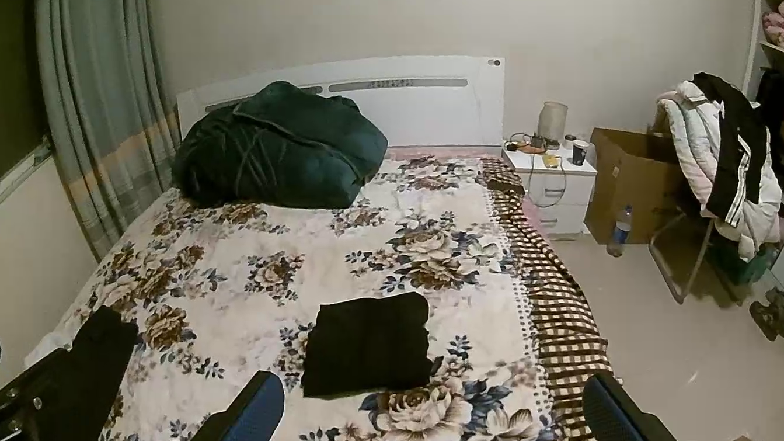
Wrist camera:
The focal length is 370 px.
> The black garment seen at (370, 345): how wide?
1.0 feet
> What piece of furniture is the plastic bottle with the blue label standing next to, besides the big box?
The white nightstand
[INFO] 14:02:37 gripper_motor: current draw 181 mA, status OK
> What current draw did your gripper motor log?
181 mA
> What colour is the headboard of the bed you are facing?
The headboard is white.
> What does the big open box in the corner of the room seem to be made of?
It seems to be made of cardboard.
